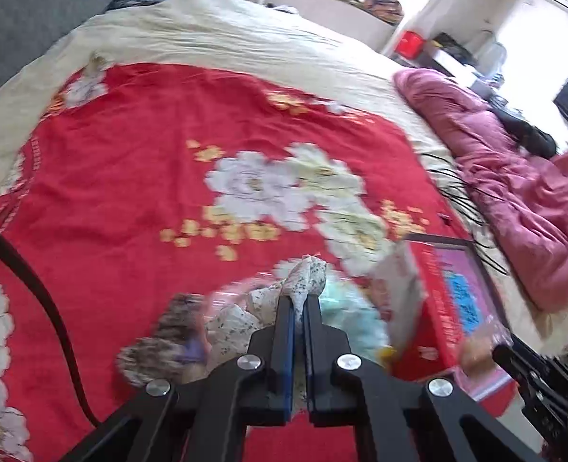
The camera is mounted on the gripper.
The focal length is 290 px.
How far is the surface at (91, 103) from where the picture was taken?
Approximately 407 mm.
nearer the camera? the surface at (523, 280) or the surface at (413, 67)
The surface at (523, 280).
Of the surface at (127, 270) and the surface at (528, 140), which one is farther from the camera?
My answer is the surface at (528, 140).
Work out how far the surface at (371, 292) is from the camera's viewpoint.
Maybe 396 mm.
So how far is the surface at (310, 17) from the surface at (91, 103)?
Straight line: 2720 mm.
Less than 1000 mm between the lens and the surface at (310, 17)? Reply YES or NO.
NO
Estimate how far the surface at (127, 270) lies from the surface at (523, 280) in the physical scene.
The distance is about 875 mm.
